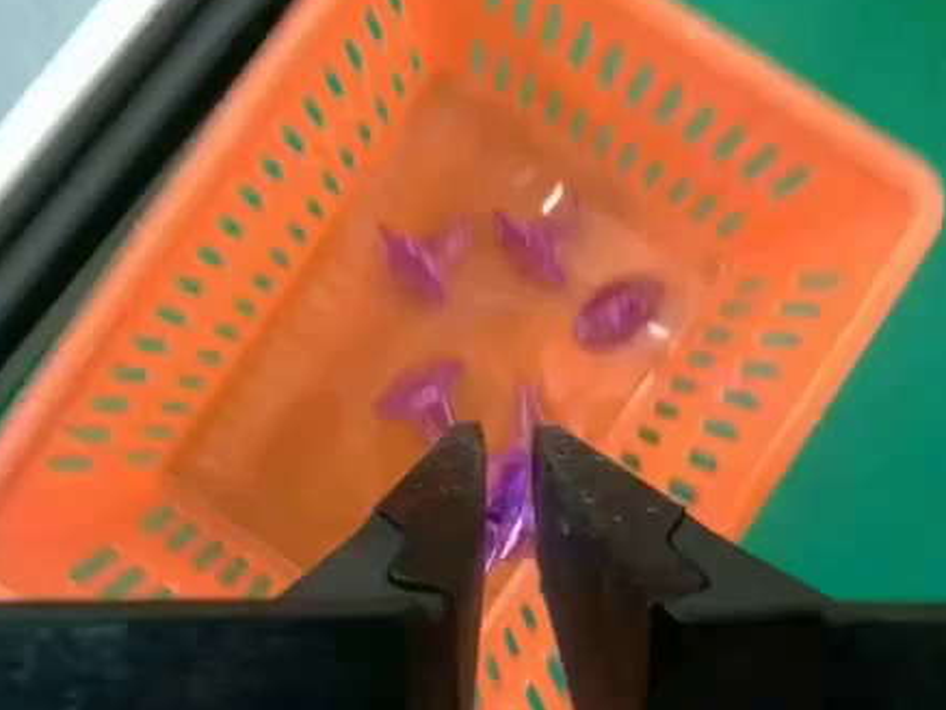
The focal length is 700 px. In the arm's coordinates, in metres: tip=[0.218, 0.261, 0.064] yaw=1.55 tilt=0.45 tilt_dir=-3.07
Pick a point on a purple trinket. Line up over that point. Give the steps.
Purple trinket: at (503, 492)
Where the gripper would land: (500, 434)
Gap right in the image ≈ 0.000 m
Gap up in the image ≈ -0.013 m
Image right, in the arm's axes = (cos(yaw), sin(yaw)) = (cos(1.55), sin(1.55)) = (0.021, 1.000)
Image up, in the arm's axes = (-sin(yaw), cos(yaw)) = (-1.000, 0.021)
Move = gap right × image right + gap up × image up = 0.000 × (0.021, 1.000) + (-0.013) × (-1.000, 0.021) = (0.013, 0.000) m
Goal = tip + move = (0.218, 0.261) + (0.013, 0.000) = (0.231, 0.261) m
Length of the move = √(0.013² + 0.000²) = 0.013 m
Lined up already (within 0.02 m)? 0.013 < 0.02, so yes
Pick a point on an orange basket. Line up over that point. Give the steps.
Orange basket: at (830, 152)
Where the gripper would land: (500, 434)
Gap right in the image ≈ 0.057 m
Gap up in the image ≈ 0.051 m
Image right, in the arm's axes = (cos(yaw), sin(yaw)) = (cos(1.55), sin(1.55)) = (0.021, 1.000)
Image up, in the arm's axes = (-sin(yaw), cos(yaw)) = (-1.000, 0.021)
Move = gap right × image right + gap up × image up = 0.057 × (0.021, 1.000) + 0.051 × (-1.000, 0.021) = (-0.050, 0.058) m
Goal = tip + move = (0.218, 0.261) + (-0.050, 0.058) = (0.168, 0.319) m
Length of the move = √((-0.050)² + 0.058²) = 0.077 m
Lined up already (within 0.02 m)? 0.077 ≥ 0.02, so no
